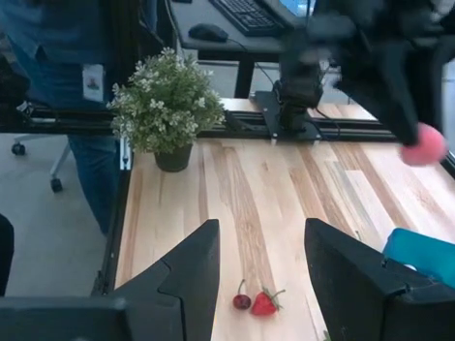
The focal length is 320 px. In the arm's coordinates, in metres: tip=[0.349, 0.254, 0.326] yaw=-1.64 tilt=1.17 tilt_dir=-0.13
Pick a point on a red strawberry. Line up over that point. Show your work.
Red strawberry: at (265, 308)
Spot straight below the gripper: below the image
Error right in the image ≈ 0.082 m
Error up in the image ≈ 0.119 m
Image right, in the arm's axes = (cos(yaw), sin(yaw)) = (cos(-1.64), sin(-1.64)) = (-0.069, -0.998)
Image up, in the arm's axes = (-sin(yaw), cos(yaw)) = (0.998, -0.069)
Move = error right × image right + error up × image up = 0.082 × (-0.069, -0.998) + 0.119 × (0.998, -0.069) = (0.113, -0.090) m
New position = tip + move = (0.349, 0.254) + (0.113, -0.090) = (0.462, 0.164) m
Distance to move = √(0.113² + (-0.090)²) = 0.144 m
Already lined up (within 0.02 m)? 0.144 ≥ 0.02, so no
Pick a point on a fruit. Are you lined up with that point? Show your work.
Fruit: at (242, 301)
Spot straight below the gripper: below the image
Error right in the image ≈ 0.049 m
Error up in the image ≈ 0.127 m
Image right, in the arm's axes = (cos(yaw), sin(yaw)) = (cos(-1.64), sin(-1.64)) = (-0.069, -0.998)
Image up, in the arm's axes = (-sin(yaw), cos(yaw)) = (0.998, -0.069)
Move = error right × image right + error up × image up = 0.049 × (-0.069, -0.998) + 0.127 × (0.998, -0.069) = (0.123, -0.058) m
New position = tip + move = (0.349, 0.254) + (0.123, -0.058) = (0.472, 0.196) m
Distance to move = √(0.123² + (-0.058)²) = 0.136 m
Lined up (within 0.02 m)? 0.136 ≥ 0.02, so no
